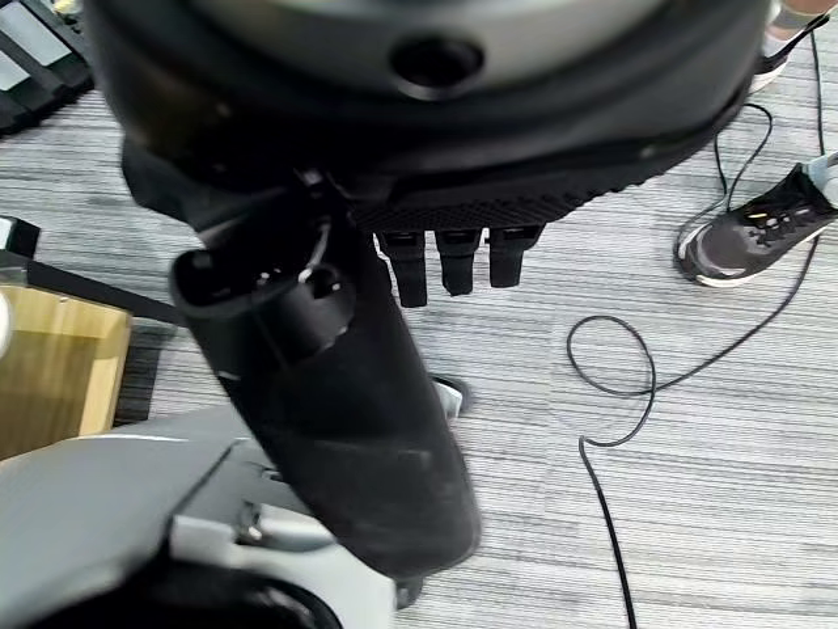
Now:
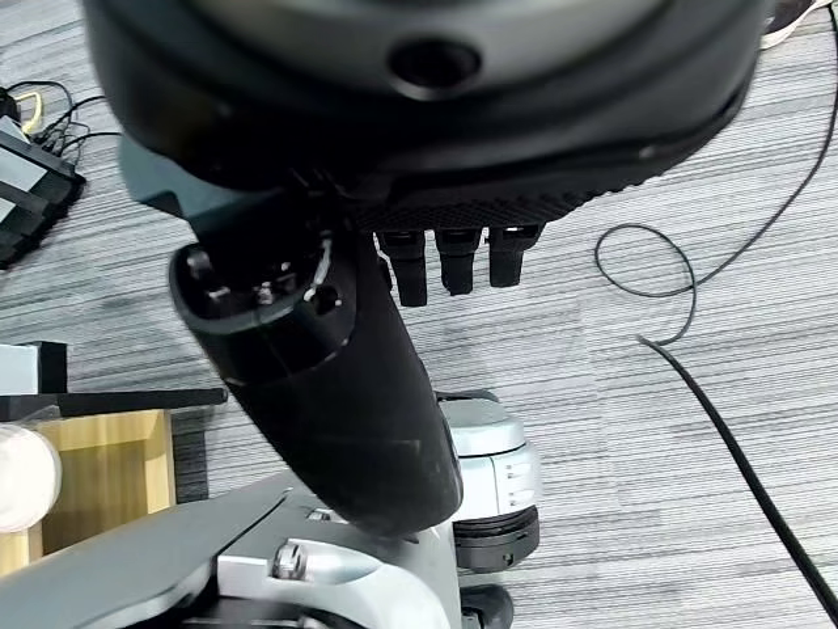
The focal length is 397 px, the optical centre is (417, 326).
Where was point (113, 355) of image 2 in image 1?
[86, 252]
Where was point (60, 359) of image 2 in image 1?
[31, 243]
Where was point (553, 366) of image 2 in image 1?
[515, 368]
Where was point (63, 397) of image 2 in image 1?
[32, 263]
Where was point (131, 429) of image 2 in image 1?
[89, 324]
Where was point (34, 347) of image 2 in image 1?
[8, 222]
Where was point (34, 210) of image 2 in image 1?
[46, 86]
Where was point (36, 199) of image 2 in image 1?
[50, 76]
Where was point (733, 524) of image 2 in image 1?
[642, 553]
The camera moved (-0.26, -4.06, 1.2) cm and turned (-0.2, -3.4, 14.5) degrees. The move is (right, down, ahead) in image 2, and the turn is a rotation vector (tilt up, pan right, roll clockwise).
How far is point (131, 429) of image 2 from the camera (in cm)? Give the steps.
Match in image 1: (89, 324)
Lens distortion: small
With the camera's turn undone = (89, 324) rotated by (0.2, 3.4, -14.5) degrees = (136, 398)
Shift in y = 398 − 429 = -31 px
Pixels from centre = 398 − 326 = 72 px
Depth = (focal length × move down − pixels from centre × move ahead) / shift = (397 × (-4.06) − 72 × 1.2) / (-31) = (-1611.82 − 86.4) / (-31) = -1698.22 / (-31) = 54.8 cm
